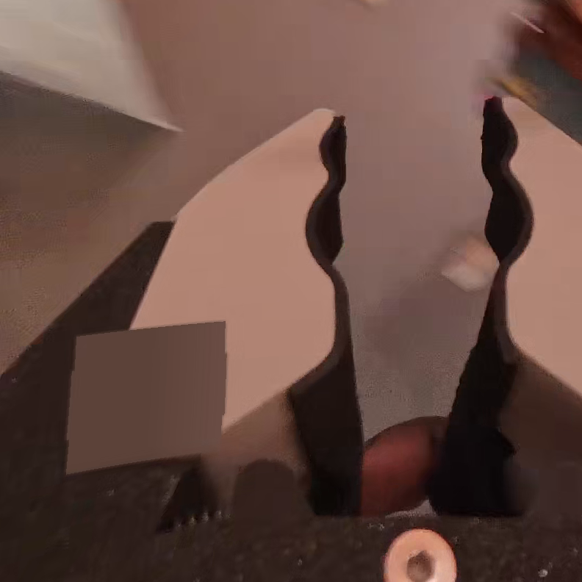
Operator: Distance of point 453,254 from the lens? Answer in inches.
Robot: 7.7 inches
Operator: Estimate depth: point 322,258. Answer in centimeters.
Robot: 9.5 centimeters
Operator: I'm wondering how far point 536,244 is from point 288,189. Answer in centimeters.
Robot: 4.1 centimeters
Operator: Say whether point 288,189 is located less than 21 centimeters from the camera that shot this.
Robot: yes
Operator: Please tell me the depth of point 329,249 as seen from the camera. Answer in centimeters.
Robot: 10.5 centimeters
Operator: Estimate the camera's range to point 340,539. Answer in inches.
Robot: 2.3 inches
